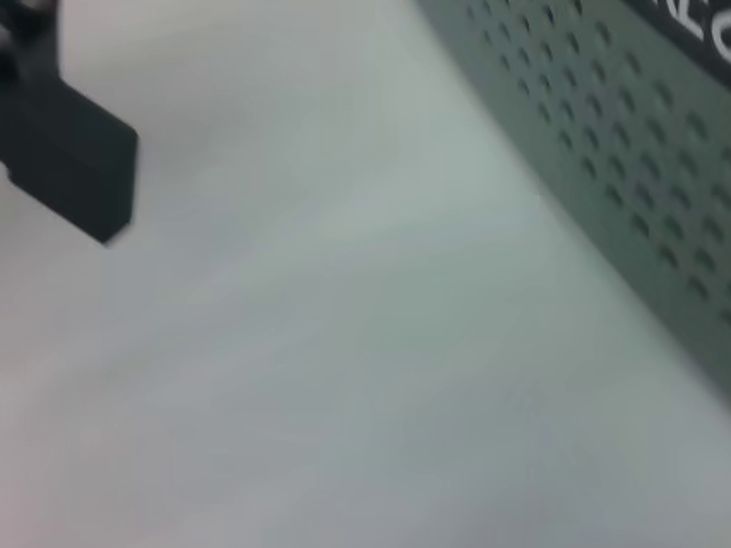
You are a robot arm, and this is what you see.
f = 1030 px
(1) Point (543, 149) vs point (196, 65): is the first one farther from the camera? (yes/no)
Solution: No
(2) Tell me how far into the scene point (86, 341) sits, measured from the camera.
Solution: 27.0 cm
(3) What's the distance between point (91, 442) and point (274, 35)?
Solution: 14.2 cm
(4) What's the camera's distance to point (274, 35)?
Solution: 32.7 cm
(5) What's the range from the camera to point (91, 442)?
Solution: 25.3 cm
